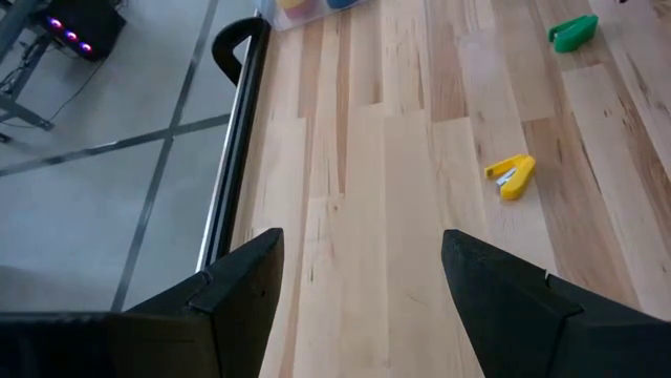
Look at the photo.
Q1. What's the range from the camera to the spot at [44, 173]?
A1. 2420 millimeters

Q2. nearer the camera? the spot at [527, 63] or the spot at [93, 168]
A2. The spot at [527, 63]

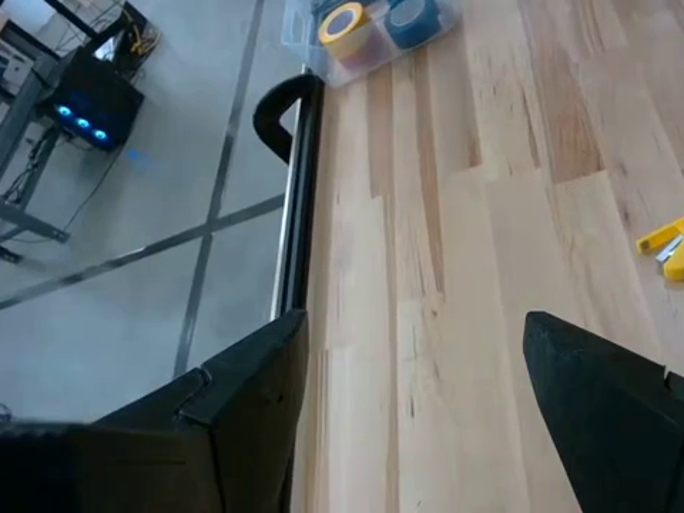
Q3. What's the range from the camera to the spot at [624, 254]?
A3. 292 millimeters

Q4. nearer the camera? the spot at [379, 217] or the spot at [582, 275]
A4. The spot at [582, 275]

